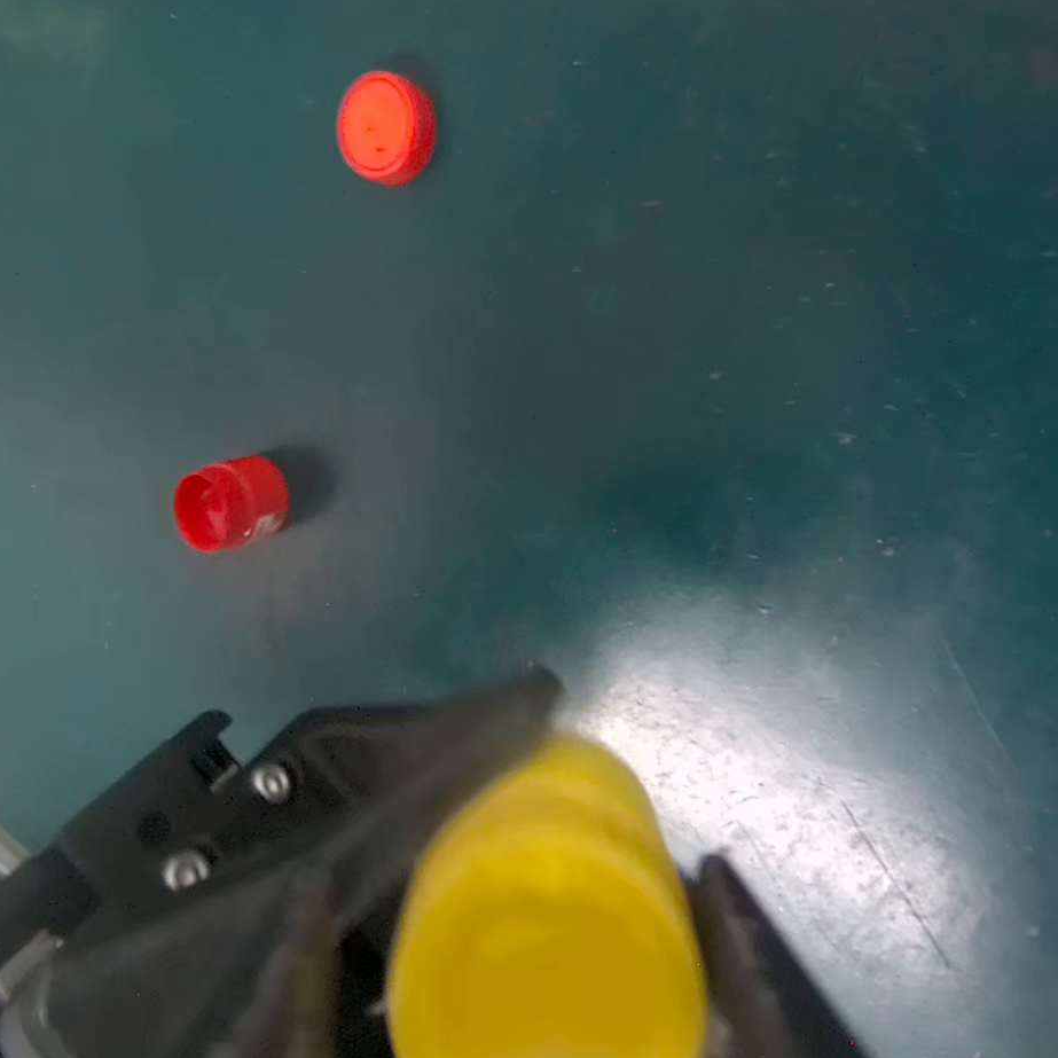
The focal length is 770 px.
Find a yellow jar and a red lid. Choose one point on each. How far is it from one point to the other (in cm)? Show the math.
Yellow jar: at (604, 1031), depth ≈ 7.6 cm
Red lid: at (383, 127), depth ≈ 26.7 cm
Offset across the image ≈ 16.9 cm
Depth offset = 26.7 - 7.6 = 19.1 cm
Distance = sqrt(offset across the image^2 + depth offset^2) = sqrt(16.9^2 + 19.1^2) = 25.5 cm
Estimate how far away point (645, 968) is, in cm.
7.7
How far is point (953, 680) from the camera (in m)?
0.22
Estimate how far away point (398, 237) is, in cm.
28.6
